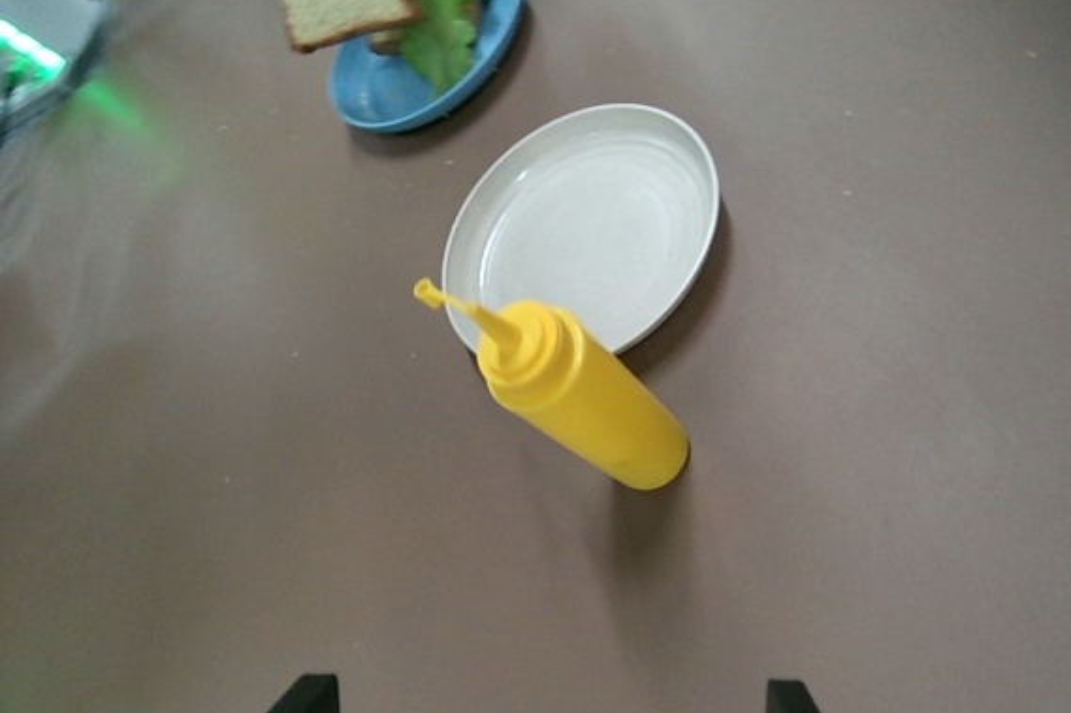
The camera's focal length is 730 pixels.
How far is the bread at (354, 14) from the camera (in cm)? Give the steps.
Real span: about 10.9 cm
Edge pixels: (285, 14), (420, 14)
Apparent span = 420 - 285 = 135 px
Depth = focal length * real span / apparent span = 730 * 10.9 / 135 = 58.9 cm
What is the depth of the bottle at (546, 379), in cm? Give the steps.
Real span: about 4.4 cm
Edge pixels: (514, 412), (590, 336)
Apparent span = sqrt((590 - 514)^2 + (412 - 336)^2) = 107 px
Depth = focal length * real span / apparent span = 730 * 4.4 / 107 = 30.0 cm
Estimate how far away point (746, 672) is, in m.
0.354
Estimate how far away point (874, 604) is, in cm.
34.1
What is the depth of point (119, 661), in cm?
54.6
